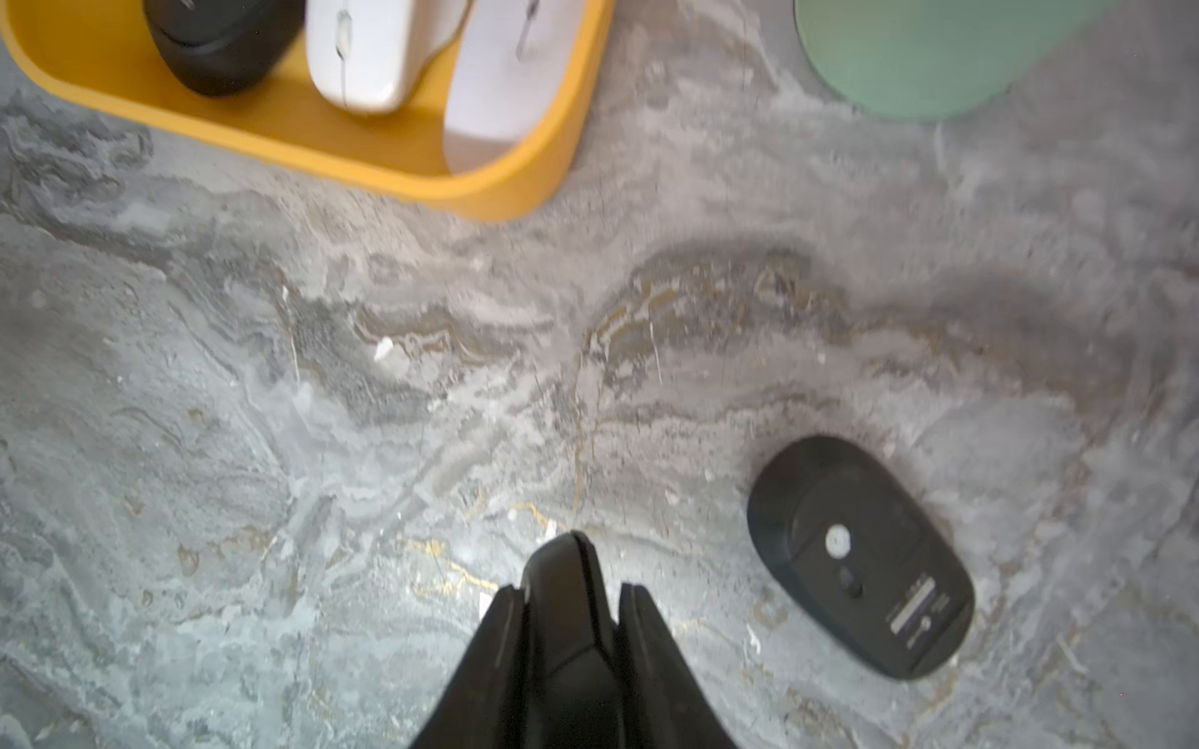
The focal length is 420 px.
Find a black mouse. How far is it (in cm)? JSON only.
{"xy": [847, 542], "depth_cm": 16.0}
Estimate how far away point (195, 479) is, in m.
0.230
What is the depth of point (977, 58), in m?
0.161
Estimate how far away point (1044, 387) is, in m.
0.176
